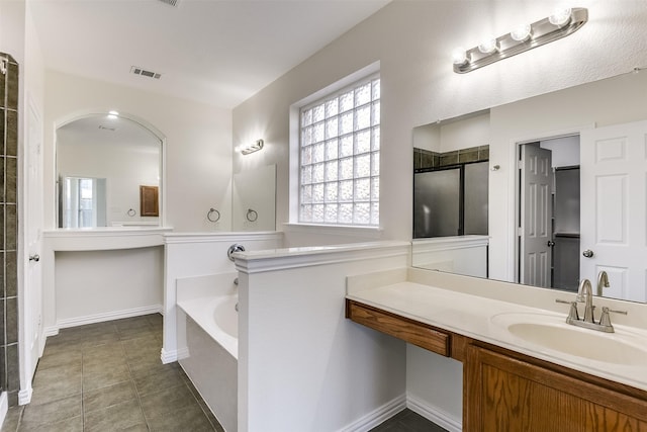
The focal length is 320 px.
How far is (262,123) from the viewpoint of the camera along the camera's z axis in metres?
3.75

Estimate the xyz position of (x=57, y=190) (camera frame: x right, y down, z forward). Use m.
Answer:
(-2.76, -0.26, 3.31)

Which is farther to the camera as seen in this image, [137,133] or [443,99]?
[137,133]

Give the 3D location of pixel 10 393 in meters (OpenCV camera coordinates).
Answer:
(-1.99, 1.13, 2.03)

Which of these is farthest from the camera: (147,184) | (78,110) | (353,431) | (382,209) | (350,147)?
(147,184)

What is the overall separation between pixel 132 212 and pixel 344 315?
338 centimetres

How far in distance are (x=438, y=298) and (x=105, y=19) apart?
3040mm

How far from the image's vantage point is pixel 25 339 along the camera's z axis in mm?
2064

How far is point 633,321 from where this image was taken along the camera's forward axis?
4.09ft

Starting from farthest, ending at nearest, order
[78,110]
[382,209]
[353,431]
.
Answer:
1. [78,110]
2. [382,209]
3. [353,431]

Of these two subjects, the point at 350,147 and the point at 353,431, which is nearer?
the point at 353,431

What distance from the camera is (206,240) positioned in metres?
2.82

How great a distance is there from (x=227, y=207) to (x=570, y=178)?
383 centimetres

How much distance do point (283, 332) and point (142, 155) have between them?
349cm

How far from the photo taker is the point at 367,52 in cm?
242

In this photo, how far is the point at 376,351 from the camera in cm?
191

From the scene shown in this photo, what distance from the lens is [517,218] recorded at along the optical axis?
1622 mm

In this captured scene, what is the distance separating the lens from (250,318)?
55.8 inches

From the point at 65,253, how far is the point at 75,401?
1916mm

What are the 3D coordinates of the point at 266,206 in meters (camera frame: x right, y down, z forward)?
(-0.66, -0.11, 3.68)

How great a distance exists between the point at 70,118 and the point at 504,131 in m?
4.02

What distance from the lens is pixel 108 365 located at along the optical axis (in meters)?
2.57

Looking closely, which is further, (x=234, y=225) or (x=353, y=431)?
(x=234, y=225)
